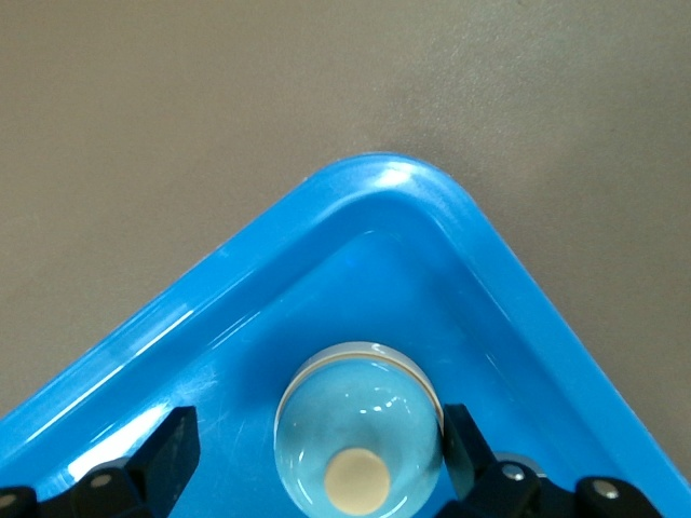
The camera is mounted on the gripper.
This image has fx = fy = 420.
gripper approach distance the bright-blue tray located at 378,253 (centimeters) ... 0.7
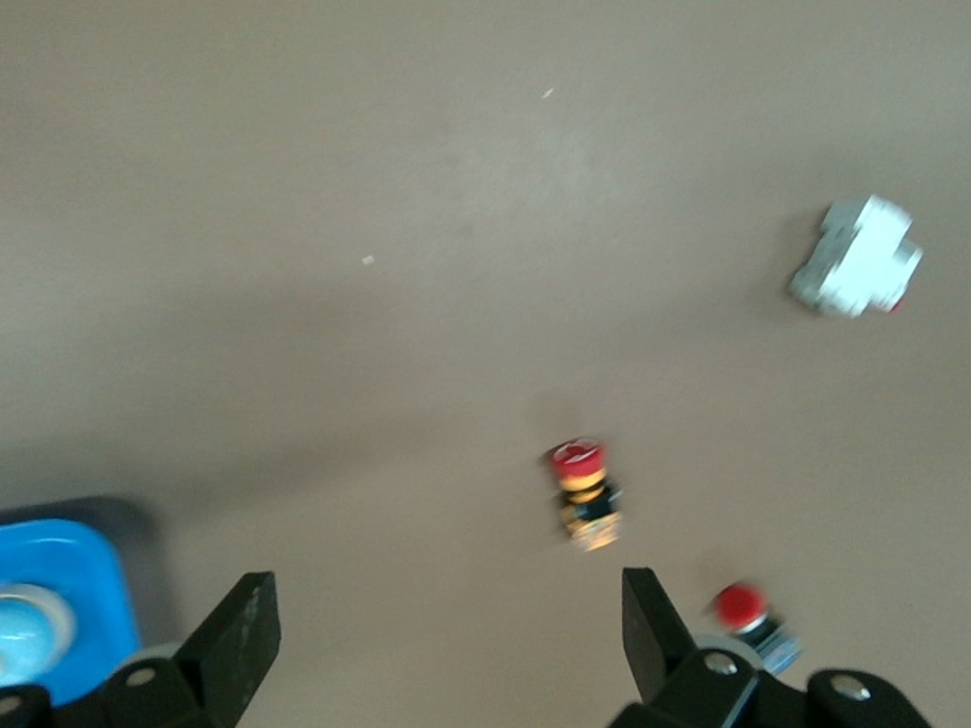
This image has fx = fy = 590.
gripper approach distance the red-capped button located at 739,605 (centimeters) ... 30.1
